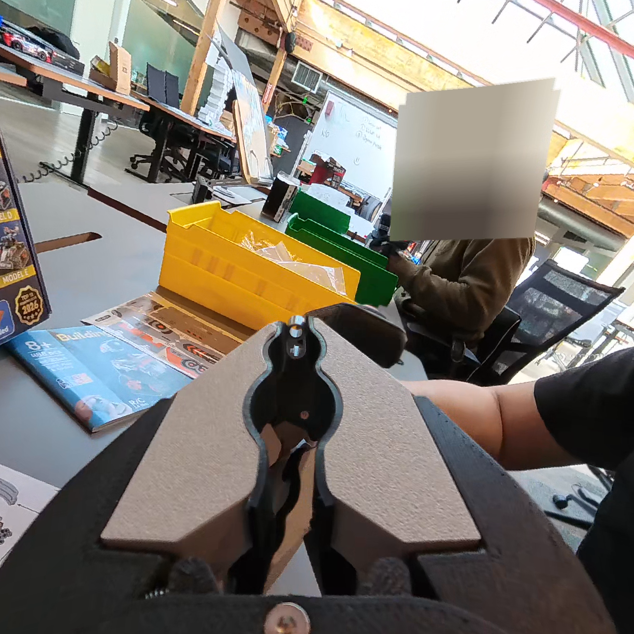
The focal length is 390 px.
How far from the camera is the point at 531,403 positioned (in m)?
0.409

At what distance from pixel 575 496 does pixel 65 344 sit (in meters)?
2.525

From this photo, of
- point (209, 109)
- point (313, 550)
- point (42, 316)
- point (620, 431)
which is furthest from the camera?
point (209, 109)

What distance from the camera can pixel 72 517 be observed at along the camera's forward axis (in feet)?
0.205

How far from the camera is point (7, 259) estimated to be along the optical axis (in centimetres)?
28.1

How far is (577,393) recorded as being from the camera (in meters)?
0.384

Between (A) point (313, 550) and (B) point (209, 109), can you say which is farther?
(B) point (209, 109)

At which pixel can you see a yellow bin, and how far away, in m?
(252, 267), 0.507 m

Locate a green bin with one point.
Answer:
(341, 246)

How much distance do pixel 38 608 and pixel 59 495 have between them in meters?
0.020

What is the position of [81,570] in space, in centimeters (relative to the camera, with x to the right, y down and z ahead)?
(-3.7, 4.0, 5.5)

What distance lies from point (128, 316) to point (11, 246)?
15.0 centimetres

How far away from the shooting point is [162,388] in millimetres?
341

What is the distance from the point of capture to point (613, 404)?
1.190ft

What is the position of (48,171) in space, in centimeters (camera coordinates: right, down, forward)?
(-206.7, -109.0, 299.6)

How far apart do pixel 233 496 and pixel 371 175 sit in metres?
4.033

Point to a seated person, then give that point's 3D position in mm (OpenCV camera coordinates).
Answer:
(461, 281), at (402, -88, 1130)

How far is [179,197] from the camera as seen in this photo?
108.0 centimetres

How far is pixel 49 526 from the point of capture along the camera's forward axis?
0.061m
